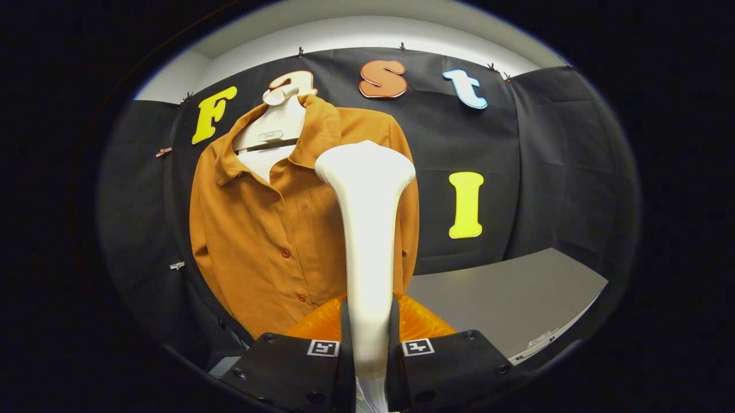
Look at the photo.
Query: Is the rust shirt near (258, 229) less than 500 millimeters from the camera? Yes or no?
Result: yes
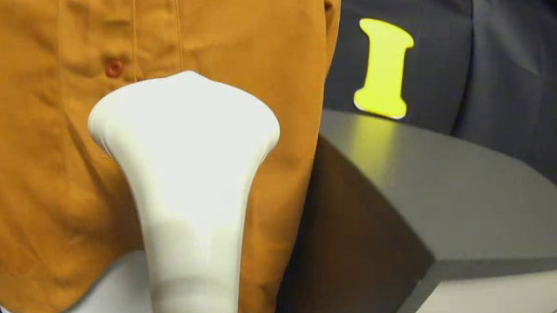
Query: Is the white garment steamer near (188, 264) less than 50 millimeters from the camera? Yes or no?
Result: no
